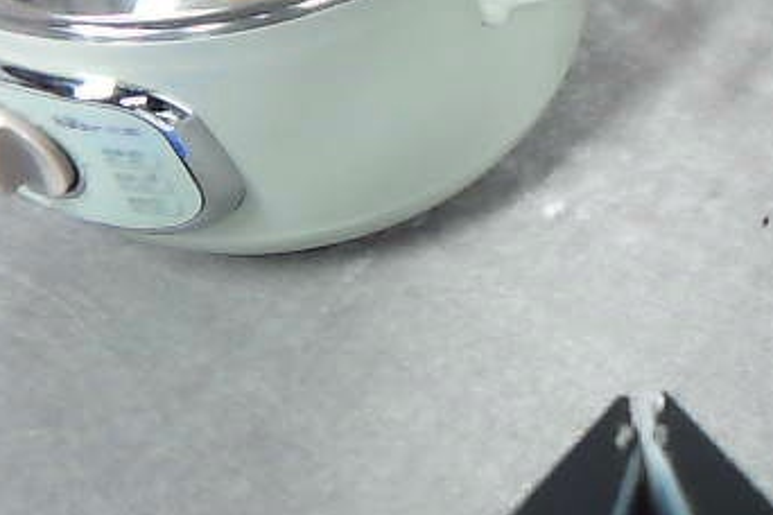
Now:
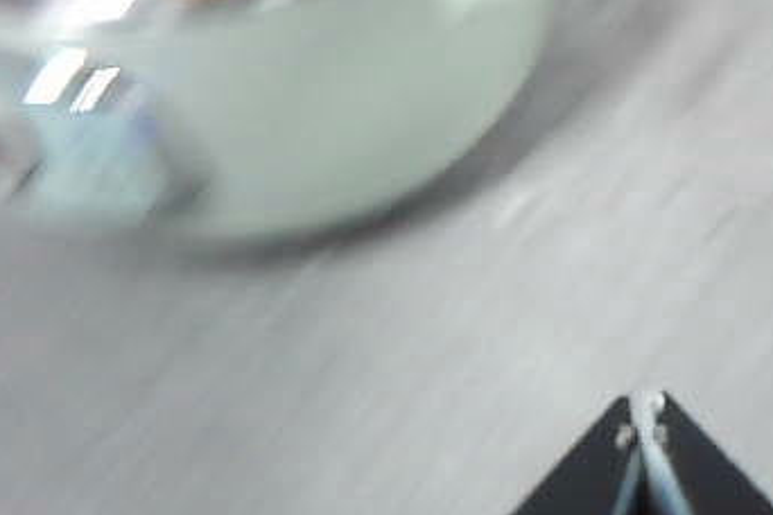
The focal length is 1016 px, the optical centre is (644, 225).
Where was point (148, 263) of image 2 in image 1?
[187, 275]
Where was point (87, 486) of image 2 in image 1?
[130, 499]
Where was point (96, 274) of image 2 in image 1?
[136, 287]
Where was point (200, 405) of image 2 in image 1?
[240, 416]
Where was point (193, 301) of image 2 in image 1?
[232, 313]
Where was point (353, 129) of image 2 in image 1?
[388, 138]
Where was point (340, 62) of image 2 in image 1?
[374, 70]
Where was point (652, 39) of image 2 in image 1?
[685, 42]
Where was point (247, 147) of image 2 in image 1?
[284, 158]
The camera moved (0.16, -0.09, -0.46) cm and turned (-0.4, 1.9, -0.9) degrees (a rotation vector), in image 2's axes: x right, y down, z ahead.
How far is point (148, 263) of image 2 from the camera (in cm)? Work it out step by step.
Match in image 1: (187, 275)
Lens distortion: small
Without the rotation = (187, 275) rotated by (0.4, -1.9, 0.9) degrees = (145, 261)
Shift in x = 145 - 148 = -3 px, too small to triangulate
Depth ≈ 39.2 cm
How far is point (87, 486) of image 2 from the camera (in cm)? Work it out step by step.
Match in image 1: (130, 499)
Lens distortion: small
Without the rotation = (130, 499) rotated by (0.4, -1.9, 0.9) degrees = (84, 488)
Shift in x = 84 - 87 = -3 px, too small to triangulate
Depth ≈ 34.6 cm
